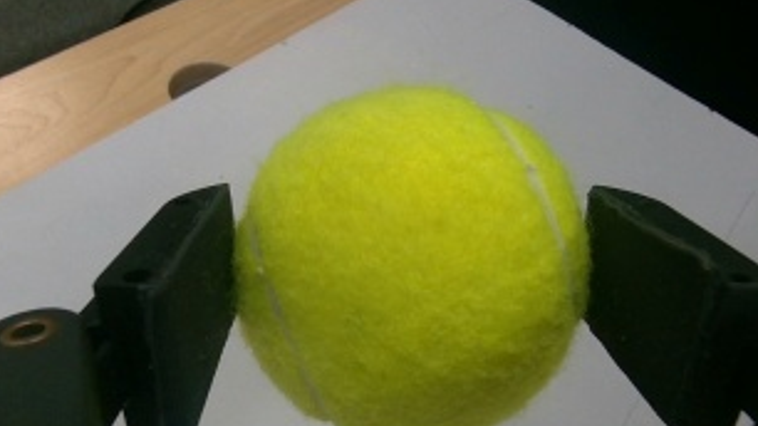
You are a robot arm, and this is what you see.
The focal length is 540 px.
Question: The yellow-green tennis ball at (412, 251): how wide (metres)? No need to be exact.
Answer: I'd say 0.05 m.

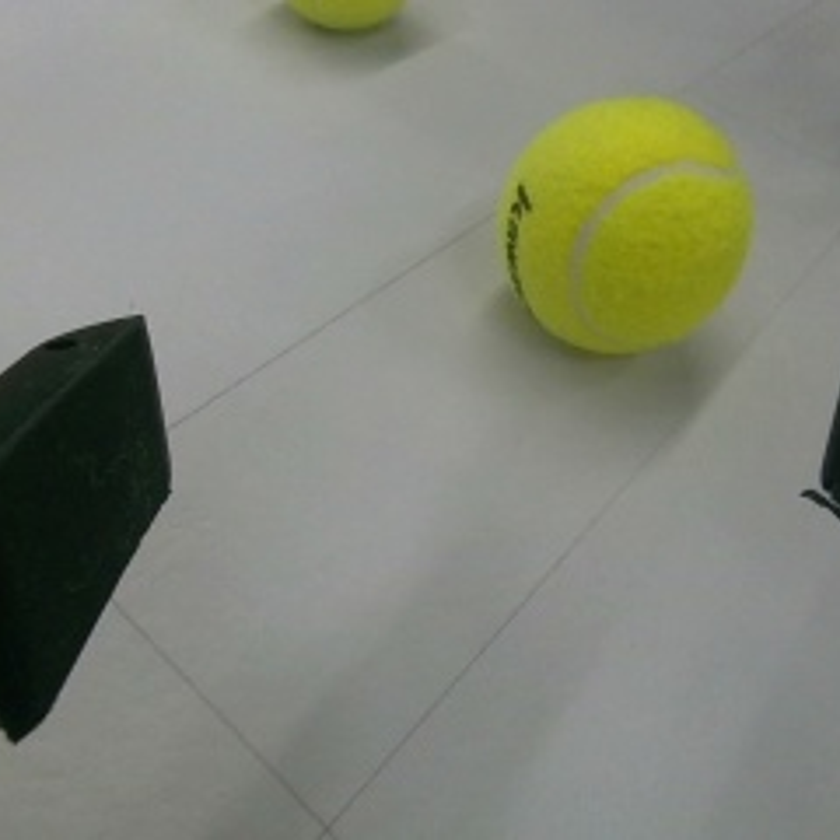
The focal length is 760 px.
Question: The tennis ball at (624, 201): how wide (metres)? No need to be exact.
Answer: I'd say 0.06 m.

